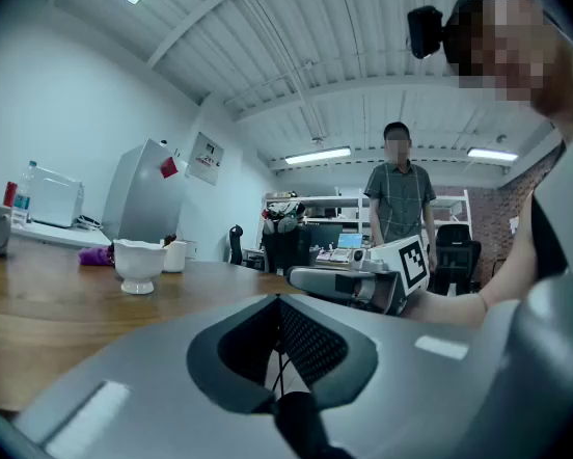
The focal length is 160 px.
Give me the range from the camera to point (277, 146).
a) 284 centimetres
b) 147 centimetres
a)
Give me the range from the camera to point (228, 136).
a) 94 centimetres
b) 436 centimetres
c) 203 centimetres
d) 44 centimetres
c)
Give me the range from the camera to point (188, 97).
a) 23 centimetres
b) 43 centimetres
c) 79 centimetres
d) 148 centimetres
d)
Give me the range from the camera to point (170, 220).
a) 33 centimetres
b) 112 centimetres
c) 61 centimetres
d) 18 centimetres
b)
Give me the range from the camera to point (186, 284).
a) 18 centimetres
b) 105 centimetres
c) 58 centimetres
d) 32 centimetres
d)
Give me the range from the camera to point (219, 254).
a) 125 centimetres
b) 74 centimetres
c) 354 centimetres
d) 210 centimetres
d)
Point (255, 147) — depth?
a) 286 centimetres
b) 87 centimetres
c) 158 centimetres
a)
